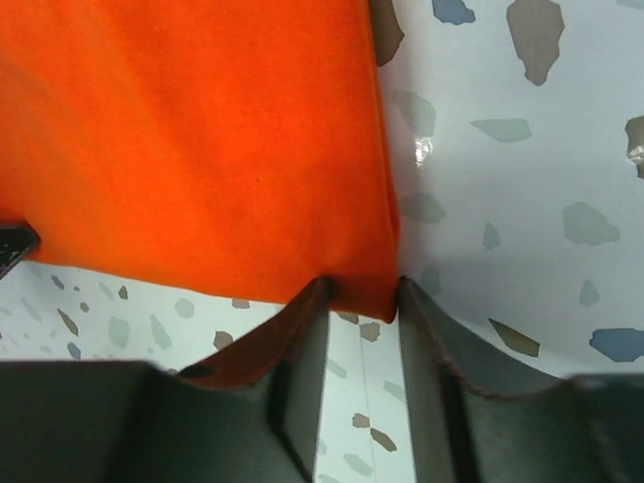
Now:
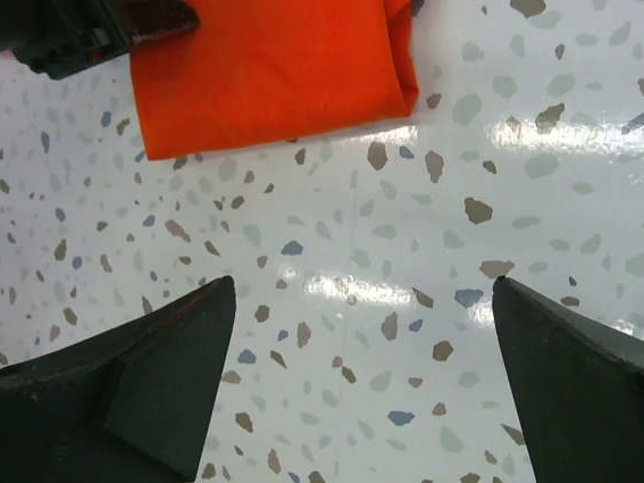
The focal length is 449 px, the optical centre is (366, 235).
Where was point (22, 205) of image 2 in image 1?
out of view
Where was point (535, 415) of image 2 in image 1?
on the gripper
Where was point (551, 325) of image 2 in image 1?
on the gripper
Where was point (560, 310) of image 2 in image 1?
on the gripper
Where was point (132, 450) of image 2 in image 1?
on the gripper
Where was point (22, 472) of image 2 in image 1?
on the gripper
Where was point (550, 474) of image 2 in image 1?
on the gripper
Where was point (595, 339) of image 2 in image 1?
on the gripper
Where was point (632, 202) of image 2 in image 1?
out of view
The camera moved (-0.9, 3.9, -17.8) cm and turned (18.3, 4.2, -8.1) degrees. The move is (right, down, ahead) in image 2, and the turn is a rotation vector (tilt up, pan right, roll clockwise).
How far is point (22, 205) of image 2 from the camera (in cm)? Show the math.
Same point in image 1: out of view, so can't triangulate
Depth by eye ≈ 46.1 cm
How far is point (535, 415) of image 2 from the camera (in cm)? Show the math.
Same point in image 1: it moves with the camera, so can't triangulate
Depth by eye ≈ 11.2 cm
